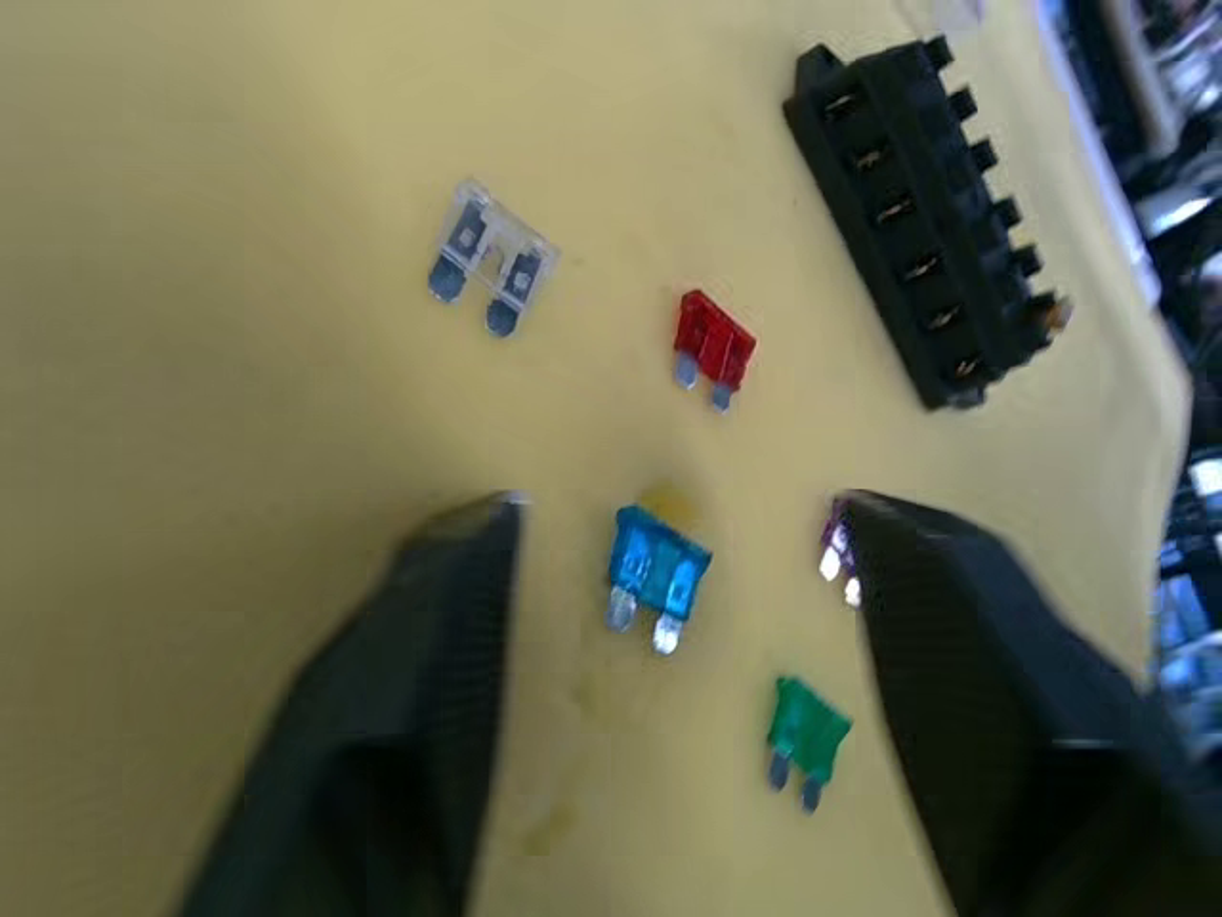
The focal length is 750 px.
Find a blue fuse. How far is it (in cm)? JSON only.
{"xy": [653, 570], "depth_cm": 11.1}
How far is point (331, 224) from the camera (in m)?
0.094
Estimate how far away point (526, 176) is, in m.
0.115
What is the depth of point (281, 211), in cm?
9.1
